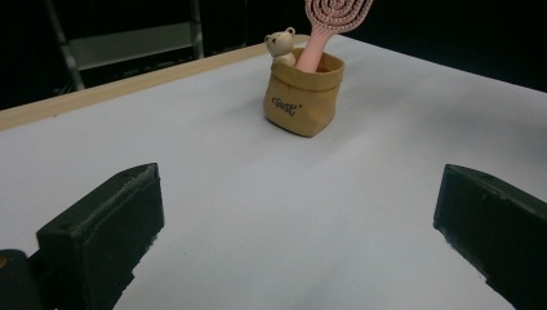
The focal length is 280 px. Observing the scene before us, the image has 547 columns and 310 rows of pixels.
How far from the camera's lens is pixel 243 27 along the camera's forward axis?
2.11 metres

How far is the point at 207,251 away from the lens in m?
0.20

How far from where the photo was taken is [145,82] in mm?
456

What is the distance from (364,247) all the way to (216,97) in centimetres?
26.8

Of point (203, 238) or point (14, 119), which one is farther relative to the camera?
point (14, 119)

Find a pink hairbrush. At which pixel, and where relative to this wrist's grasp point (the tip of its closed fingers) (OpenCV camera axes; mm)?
(336, 13), offset (60, -165, 197)

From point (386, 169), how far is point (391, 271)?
0.386 ft

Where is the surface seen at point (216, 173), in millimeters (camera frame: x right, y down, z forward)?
(-55, 18, 266)

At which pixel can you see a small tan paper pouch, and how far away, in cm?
[302, 97], 29.1 cm

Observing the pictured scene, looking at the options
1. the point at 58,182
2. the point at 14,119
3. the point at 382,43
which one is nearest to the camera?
the point at 58,182

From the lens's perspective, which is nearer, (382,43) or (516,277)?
(516,277)

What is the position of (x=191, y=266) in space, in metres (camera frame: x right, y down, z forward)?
(-0.057, 0.077, 0.193)

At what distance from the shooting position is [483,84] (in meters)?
0.49

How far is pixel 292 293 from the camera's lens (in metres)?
0.18

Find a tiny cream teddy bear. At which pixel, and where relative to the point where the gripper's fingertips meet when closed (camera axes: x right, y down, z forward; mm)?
(279,44), offset (-4, -119, 168)

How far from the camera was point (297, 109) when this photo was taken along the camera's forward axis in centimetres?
30.0

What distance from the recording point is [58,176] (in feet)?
0.81

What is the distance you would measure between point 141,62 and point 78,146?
6.287ft

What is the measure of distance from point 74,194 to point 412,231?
0.931ft

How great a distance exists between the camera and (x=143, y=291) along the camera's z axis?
0.18m
